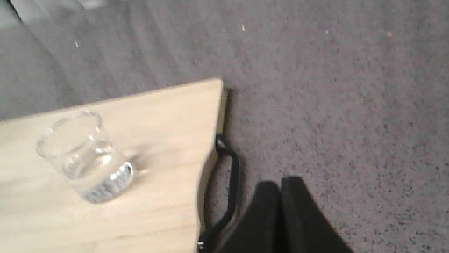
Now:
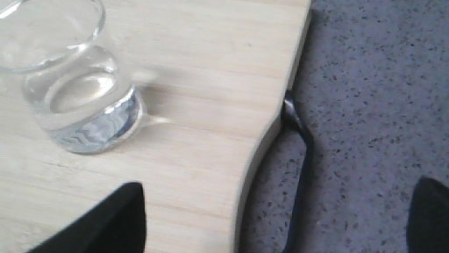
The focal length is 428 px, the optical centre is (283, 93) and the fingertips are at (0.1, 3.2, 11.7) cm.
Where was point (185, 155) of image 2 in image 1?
[162, 184]
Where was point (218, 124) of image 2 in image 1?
[178, 162]
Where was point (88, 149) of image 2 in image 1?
[107, 197]
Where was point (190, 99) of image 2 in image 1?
[160, 155]
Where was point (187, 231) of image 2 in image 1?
[170, 216]
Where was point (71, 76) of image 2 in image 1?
[88, 159]
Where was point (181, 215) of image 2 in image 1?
[165, 211]
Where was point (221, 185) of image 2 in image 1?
[185, 190]
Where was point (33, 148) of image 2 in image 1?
[74, 208]
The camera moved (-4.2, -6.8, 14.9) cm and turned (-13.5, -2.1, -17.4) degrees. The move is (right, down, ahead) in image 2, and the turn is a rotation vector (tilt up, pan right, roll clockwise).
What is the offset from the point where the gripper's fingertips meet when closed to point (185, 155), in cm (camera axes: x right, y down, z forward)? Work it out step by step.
Same point in image 1: (162, 184)
Lens distortion: small
With the camera's turn undone = (162, 184) rotated by (13.5, 2.1, 17.4) degrees = (174, 46)
Shift in y = 46 - 155 = -109 px
Pixels from centre = 46 - 93 = -47 px
Depth = (focal length · move down - pixels from centre · move ahead) / shift = (428 · (-6.8) - (-47) · 14.9) / (-109) = (-2910.4 - (-700.3)) / (-109) = -2210.1 / (-109) = 20.3 cm
Right of the camera = (x - centre x) · depth / focal length = (185 - 283) · 20.3 / 428 = -4.6 cm
Down from the camera = (y - centre y) · depth / focal length = (155 - 93) · 20.3 / 428 = 2.9 cm
Offset = (right, down, depth) - fingertips = (-4.6, 2.9, 20.3) - (0.1, 3.2, 11.7) = (-4.7, -0.3, 8.6) cm
Would closing now pinch that exact spot? no
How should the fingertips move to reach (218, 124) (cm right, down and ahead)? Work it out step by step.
Same point in image 1: (178, 162)
Lens distortion: small
With the camera's turn undone = (178, 162) rotated by (13.5, 2.1, 17.4) degrees = (194, 30)
Shift in y = 30 - 124 = -94 px
Pixels from centre = 30 - 93 = -63 px
Depth = (focal length · move down - pixels from centre · move ahead) / shift = (428 · (-6.8) - (-63) · 14.9) / (-94) = (-2910.4 - (-938.7)) / (-94) = -1971.7 / (-94) = 21.0 cm
Right of the camera = (x - centre x) · depth / focal length = (218 - 283) · 21.0 / 428 = -3.2 cm
Down from the camera = (y - centre y) · depth / focal length = (124 - 93) · 21.0 / 428 = 1.5 cm
Offset = (right, down, depth) - fingertips = (-3.2, 1.5, 21.0) - (0.1, 3.2, 11.7) = (-3.3, -1.7, 9.3) cm
Would closing now pinch that exact spot? no
